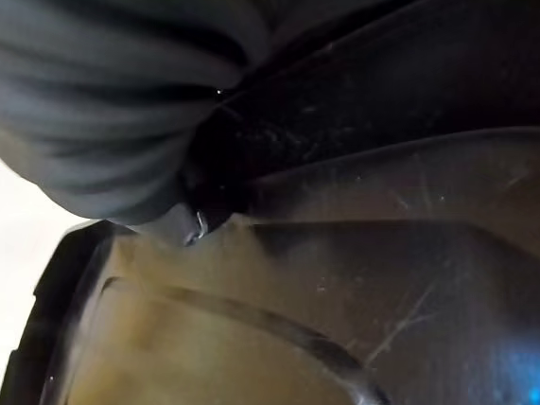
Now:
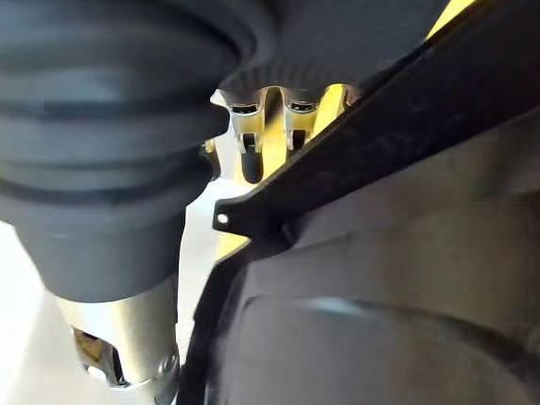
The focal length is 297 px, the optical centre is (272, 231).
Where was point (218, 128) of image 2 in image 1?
on the gripper
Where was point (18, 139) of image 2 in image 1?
out of view
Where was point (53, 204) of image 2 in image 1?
out of view
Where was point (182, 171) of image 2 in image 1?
on the gripper
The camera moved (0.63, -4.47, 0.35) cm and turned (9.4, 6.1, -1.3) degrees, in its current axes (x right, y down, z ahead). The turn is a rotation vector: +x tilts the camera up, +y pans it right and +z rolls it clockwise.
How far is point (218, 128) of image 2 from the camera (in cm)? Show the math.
Match in image 1: it moves with the camera, so can't triangulate
Depth ≈ 7.0 cm
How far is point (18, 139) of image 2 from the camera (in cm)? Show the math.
Match in image 1: out of view, so can't triangulate
Depth ≈ 5.1 cm
